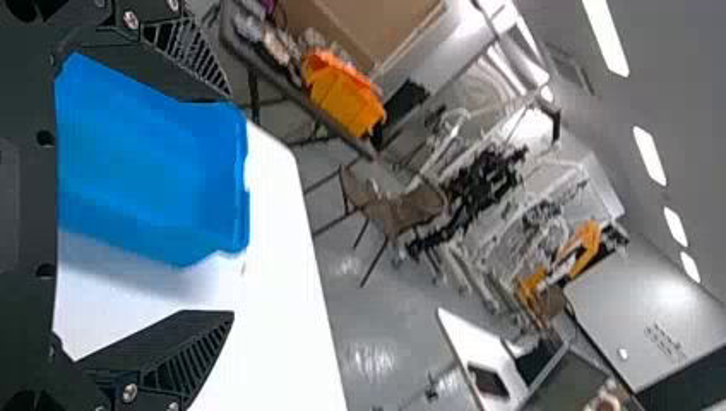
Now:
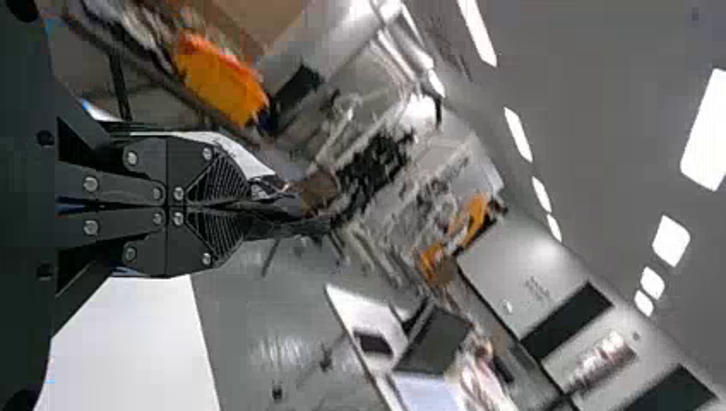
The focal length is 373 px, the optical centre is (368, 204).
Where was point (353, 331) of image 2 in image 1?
[467, 364]
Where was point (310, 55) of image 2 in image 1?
[419, 70]
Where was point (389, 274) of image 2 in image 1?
[485, 298]
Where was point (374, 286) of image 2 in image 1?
[469, 309]
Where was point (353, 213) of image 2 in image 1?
[454, 231]
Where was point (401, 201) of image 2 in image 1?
[504, 222]
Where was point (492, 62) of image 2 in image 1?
[622, 72]
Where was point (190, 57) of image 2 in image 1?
[318, 72]
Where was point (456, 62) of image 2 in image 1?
[576, 75]
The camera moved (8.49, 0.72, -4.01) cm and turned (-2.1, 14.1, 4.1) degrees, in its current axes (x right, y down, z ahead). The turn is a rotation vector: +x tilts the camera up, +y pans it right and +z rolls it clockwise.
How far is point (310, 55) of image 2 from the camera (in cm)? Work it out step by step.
In image 1: (419, 70)
Lens distortion: small
Without the rotation = (419, 70) rotated by (2.1, -14.1, -4.1) degrees = (316, 54)
Disparity in x = 316 - 310 = 6 px, too small to triangulate
Estimated depth ~ 535.2 cm
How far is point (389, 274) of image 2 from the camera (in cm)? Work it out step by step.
In image 1: (485, 298)
Lens distortion: small
Without the rotation = (485, 298) rotated by (2.1, -14.1, -4.1) degrees = (395, 275)
Disparity in x = 395 - 389 = 6 px, too small to triangulate
Estimated depth ~ 462.2 cm
